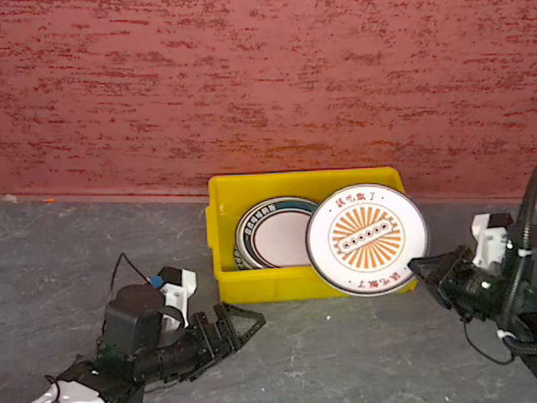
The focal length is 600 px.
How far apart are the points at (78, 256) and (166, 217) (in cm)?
19.2
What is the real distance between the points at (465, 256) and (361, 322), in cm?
32.5
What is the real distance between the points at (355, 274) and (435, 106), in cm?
41.5
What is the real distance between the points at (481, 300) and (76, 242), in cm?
76.6
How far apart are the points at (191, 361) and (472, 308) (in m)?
0.362
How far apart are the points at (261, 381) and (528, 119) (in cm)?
70.2
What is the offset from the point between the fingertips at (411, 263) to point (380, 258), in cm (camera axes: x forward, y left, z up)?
2.0, 4.1, 0.7
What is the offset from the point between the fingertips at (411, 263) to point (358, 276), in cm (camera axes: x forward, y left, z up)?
1.3, 7.5, -2.0
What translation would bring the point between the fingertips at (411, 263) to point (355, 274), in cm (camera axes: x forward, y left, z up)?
1.9, 7.7, -1.6
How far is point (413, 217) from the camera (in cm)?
90.6
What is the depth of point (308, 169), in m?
1.215
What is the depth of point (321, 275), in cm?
88.9
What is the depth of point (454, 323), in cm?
106.9
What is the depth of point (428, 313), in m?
1.077
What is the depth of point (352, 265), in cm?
90.1
